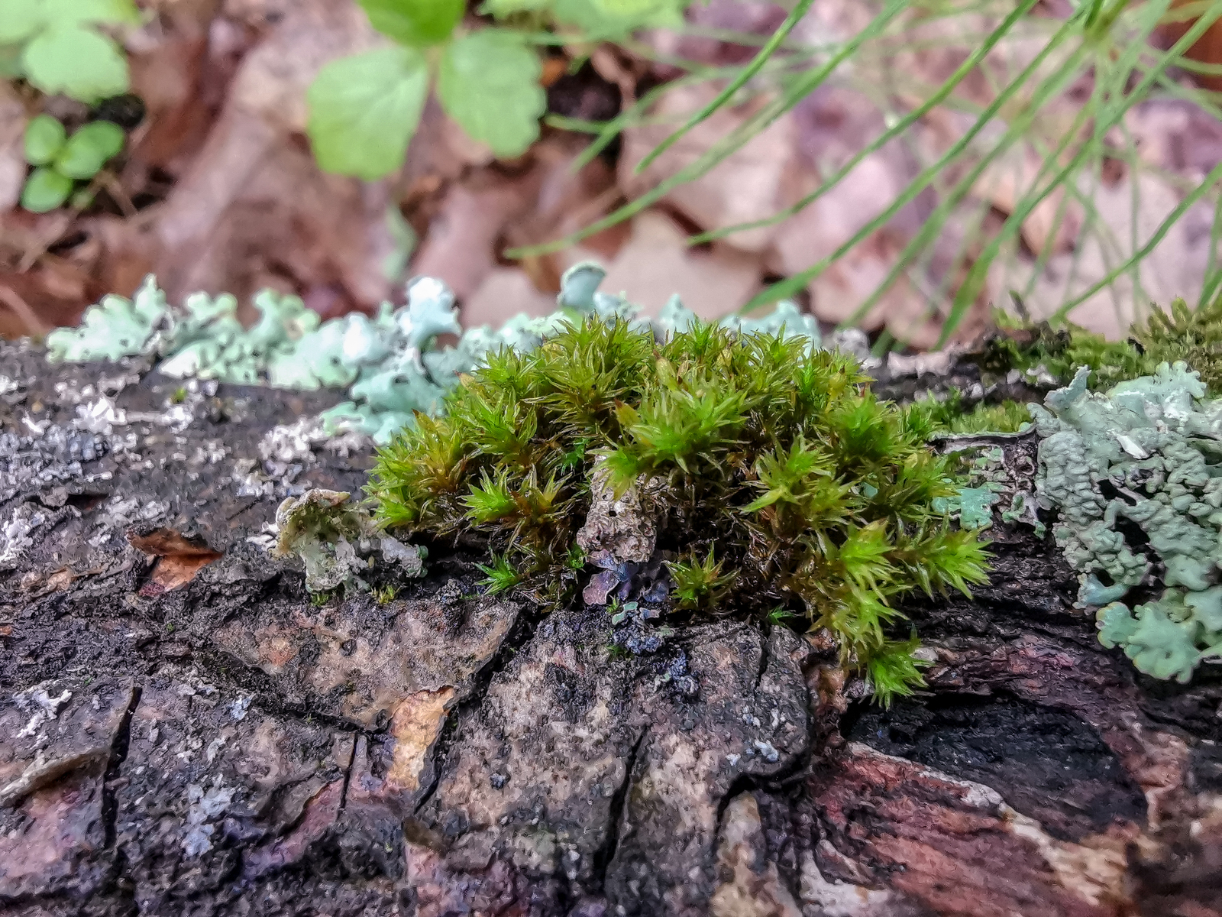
How wide do my fingers need to spread to hold the small green leaf at pixel (x=366, y=110) (metres)?
0.020 meters

how long the lichen growing on bark at pixel (x=358, y=341) is?
(A) 0.035 meters
(B) 0.069 meters
B

Which one is more distant from the lens: the small green leaf at pixel (x=366, y=110) or the green moss clump at pixel (x=696, y=480)?
(A) the small green leaf
(B) the green moss clump
A

I need the actual distance from the green moss clump at pixel (x=696, y=480) to the small green leaf at pixel (x=366, y=110), not the on-screen one.
(A) 0.042 meters
(B) 0.089 meters
B

